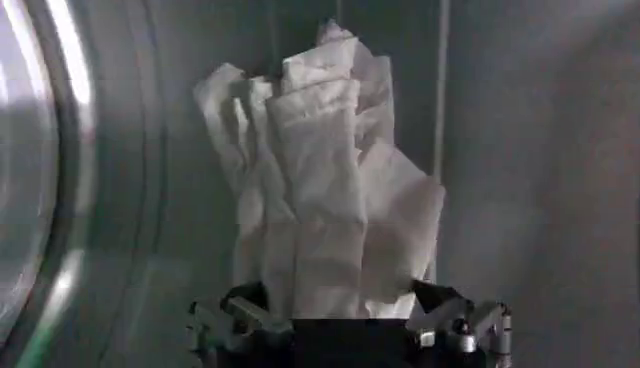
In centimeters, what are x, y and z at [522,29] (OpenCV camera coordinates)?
(19.6, -14.8, 31.3)

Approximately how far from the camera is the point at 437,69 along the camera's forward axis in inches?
12.82

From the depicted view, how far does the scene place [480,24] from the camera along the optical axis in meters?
0.325

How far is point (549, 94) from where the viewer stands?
0.965ft

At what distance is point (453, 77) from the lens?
32.1 cm

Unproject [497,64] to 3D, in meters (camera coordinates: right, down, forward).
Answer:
(0.171, -0.114, 0.312)

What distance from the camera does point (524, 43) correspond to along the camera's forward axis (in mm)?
310

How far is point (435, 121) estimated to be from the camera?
31.6cm

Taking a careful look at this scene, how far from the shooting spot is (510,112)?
0.300 metres

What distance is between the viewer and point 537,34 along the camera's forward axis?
30.8 centimetres

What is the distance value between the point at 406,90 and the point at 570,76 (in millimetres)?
142
